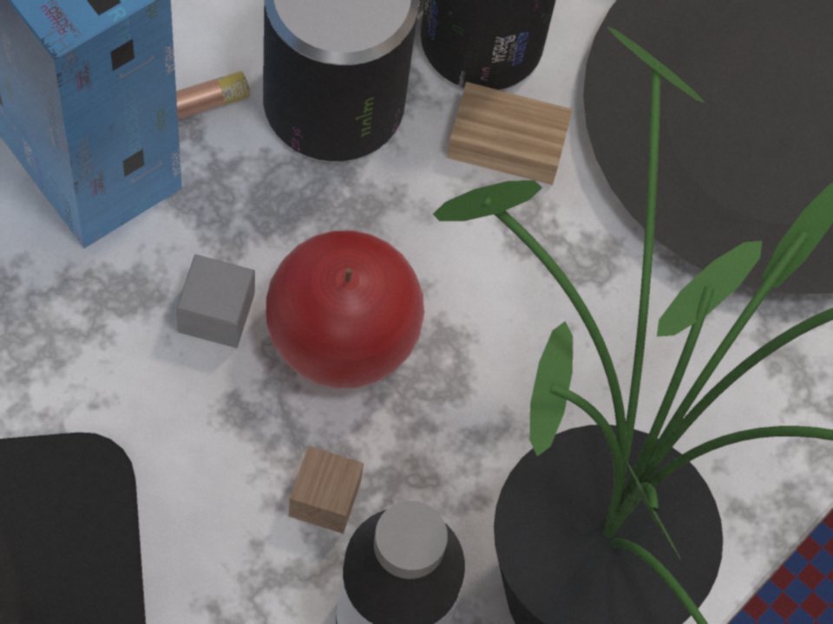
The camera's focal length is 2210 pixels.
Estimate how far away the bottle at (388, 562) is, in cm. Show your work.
Real size ≈ 5.2 cm
Edges: (344, 562), (464, 562)
Size in pixels = 464 - 344 = 120 px
Depth = focal length × real size / size in pixels = 2210 × 5.2 / 120 = 95.8 cm
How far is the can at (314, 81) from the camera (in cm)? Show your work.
Real size ≈ 7.3 cm
Edges: (263, 81), (408, 81)
Size in pixels = 408 - 263 = 145 px
Depth = focal length × real size / size in pixels = 2210 × 7.3 / 145 = 111.3 cm
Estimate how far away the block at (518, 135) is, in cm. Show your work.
Real size ≈ 5.6 cm
Edges: (456, 120), (563, 147)
Size in pixels = √((563 - 456)² + (147 - 120)²) = 110 px
Depth = focal length × real size / size in pixels = 2210 × 5.6 / 110 = 112.5 cm
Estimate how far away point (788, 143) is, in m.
1.159
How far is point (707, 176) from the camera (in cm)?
114.7
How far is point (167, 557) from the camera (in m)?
1.051
